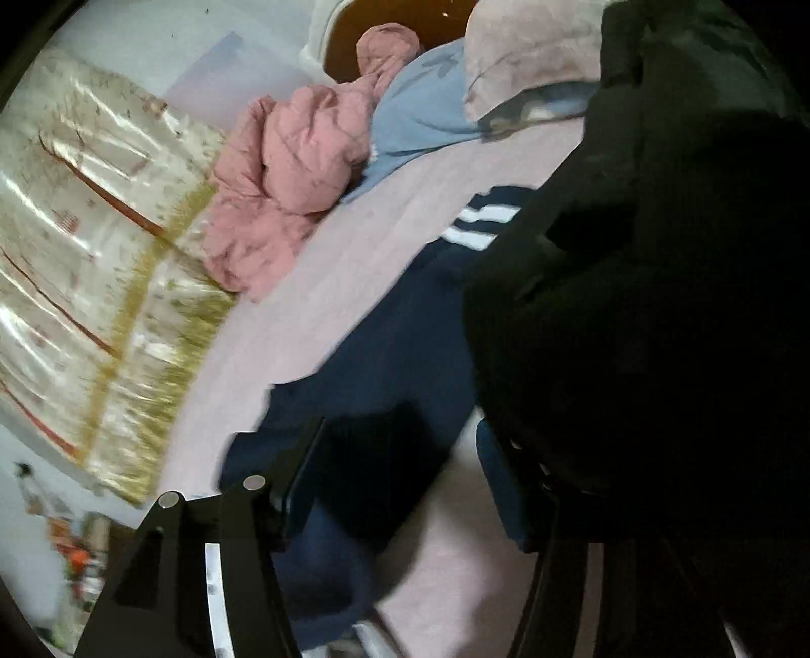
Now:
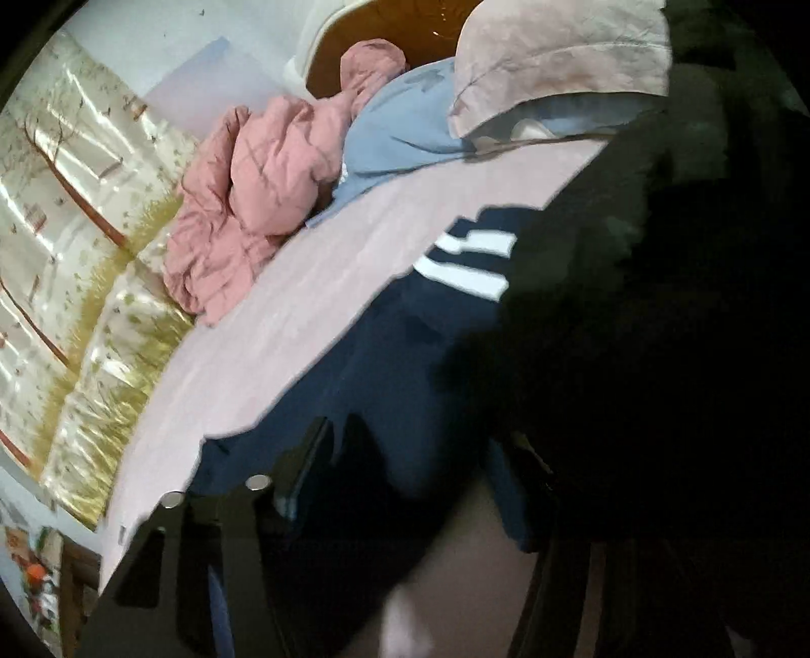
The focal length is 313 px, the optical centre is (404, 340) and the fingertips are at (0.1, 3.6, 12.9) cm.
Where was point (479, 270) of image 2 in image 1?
[493, 234]
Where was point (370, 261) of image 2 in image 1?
[406, 232]
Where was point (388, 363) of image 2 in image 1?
[426, 311]
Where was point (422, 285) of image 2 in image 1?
[451, 248]
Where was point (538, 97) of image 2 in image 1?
[539, 85]
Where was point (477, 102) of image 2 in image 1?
[486, 92]
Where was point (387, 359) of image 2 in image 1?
[426, 309]
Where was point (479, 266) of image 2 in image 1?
[493, 232]
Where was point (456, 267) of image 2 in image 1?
[476, 233]
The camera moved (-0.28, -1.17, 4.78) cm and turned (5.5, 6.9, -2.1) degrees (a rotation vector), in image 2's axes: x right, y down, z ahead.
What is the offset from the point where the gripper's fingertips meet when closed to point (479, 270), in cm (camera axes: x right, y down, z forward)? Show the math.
Match in image 1: (493, 234)
Lens distortion: too large to triangulate
Depth: about 16.9 cm
Right of the camera: about 4.2 cm
Down from the camera: about -4.0 cm
Offset = (right, down, depth) - fingertips = (4.2, -4.0, 16.9) - (0.1, 3.6, 12.9) = (4.1, -7.6, 4.0) cm
If I closed now, would that point be between the fingertips? no
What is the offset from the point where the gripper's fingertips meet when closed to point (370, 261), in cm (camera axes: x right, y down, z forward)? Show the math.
Match in image 1: (406, 232)
Lens distortion: small
Corrected for the turn = (406, 232) rotated by (-5.5, -6.9, 2.1) degrees = (372, 264)
Shift in y = 264 - 261 = 3 px, too small to triangulate
Depth: about 27.9 cm
Right of the camera: about -3.0 cm
Down from the camera: about -7.2 cm
Offset = (right, down, depth) - fingertips = (-3.0, -7.2, 27.9) - (0.1, 3.6, 12.9) = (-3.1, -10.8, 15.0) cm
If I closed now, would that point be between the fingertips? no
